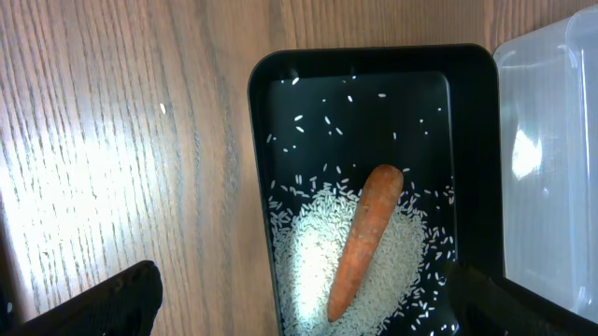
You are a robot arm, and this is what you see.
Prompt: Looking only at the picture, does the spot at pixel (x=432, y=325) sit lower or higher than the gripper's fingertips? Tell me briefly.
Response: The spot at pixel (x=432, y=325) is lower in the picture.

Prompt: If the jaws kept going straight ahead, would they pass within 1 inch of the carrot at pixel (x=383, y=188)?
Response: Nope.

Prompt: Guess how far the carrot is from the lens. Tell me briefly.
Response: It's 8.8 inches away.

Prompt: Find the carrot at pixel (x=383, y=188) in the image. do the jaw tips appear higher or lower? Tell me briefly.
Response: In the image, the jaw tips appear lower than the carrot at pixel (x=383, y=188).

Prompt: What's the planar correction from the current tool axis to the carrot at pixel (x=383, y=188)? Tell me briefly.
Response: You'd move 2.4 inches to the right and 1.5 inches down.

